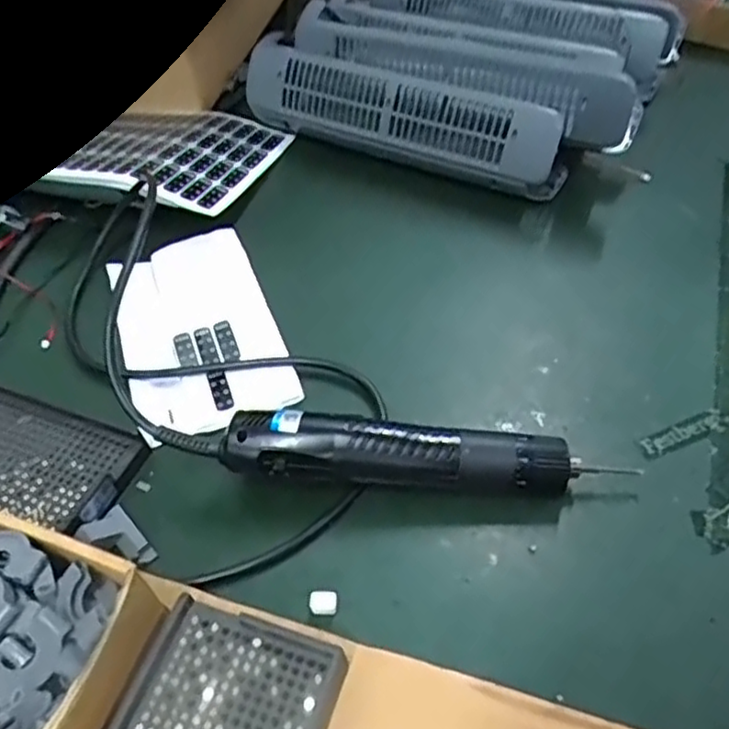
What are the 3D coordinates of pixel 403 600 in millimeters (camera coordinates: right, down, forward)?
(21, 128, 376)

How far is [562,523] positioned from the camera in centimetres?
39.7

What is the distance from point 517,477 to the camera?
0.388m

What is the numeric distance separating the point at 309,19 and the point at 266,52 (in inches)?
2.04

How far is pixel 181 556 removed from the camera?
0.396 metres

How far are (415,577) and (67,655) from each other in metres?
0.176

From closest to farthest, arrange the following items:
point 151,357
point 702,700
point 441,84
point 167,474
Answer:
point 702,700 → point 167,474 → point 151,357 → point 441,84

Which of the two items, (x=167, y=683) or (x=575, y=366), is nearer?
(x=167, y=683)

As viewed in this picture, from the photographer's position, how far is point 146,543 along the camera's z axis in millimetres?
397

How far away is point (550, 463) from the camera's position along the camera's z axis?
38.7 cm

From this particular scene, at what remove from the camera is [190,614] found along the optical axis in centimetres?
35.4

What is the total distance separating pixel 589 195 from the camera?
1.951ft

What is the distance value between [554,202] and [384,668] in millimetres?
409

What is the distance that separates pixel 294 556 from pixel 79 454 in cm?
15.3

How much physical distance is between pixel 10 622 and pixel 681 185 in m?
0.575

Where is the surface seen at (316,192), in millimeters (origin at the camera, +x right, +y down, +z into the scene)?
(-42, -149, 599)

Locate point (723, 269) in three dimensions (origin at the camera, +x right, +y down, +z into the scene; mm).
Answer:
(275, -73, 533)

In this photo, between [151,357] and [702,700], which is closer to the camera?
[702,700]

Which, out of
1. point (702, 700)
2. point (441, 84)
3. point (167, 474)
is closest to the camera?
point (702, 700)

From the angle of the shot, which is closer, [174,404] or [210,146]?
[174,404]

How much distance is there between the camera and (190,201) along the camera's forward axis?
0.550 metres

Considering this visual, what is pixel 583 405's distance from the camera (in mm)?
454

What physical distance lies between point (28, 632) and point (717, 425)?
0.401 meters
